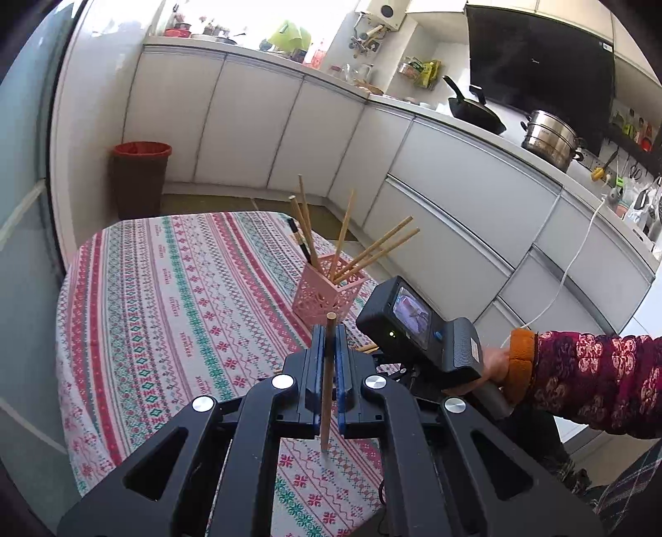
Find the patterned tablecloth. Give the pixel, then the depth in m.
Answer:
(166, 289), 0.343 m

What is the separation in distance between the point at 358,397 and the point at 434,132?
1.113 meters

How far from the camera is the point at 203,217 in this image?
519mm

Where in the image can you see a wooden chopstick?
[327,392]

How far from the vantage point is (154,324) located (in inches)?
11.31

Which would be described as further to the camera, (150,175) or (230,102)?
(230,102)

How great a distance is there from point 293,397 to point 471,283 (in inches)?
36.10

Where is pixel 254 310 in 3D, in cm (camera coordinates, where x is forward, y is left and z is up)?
(39.0, 12.2, -6.2)

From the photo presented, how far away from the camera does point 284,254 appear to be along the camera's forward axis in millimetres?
546

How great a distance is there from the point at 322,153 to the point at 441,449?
1443 mm

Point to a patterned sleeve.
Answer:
[580, 380]

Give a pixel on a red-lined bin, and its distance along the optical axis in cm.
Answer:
[141,177], 69.4 cm

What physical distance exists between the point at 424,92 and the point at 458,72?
314 mm

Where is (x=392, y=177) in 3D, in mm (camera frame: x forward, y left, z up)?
(1107, -286, 434)

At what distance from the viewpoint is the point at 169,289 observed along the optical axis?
1.135 feet

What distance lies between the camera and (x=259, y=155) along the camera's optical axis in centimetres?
115.5

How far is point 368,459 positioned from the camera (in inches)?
9.88

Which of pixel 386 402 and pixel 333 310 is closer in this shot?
pixel 386 402

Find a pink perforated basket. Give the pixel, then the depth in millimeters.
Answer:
(327,299), 358 millimeters

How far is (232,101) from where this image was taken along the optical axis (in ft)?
2.941

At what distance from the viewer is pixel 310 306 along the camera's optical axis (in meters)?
0.387

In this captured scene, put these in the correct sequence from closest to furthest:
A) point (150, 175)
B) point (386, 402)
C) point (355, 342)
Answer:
1. point (386, 402)
2. point (355, 342)
3. point (150, 175)
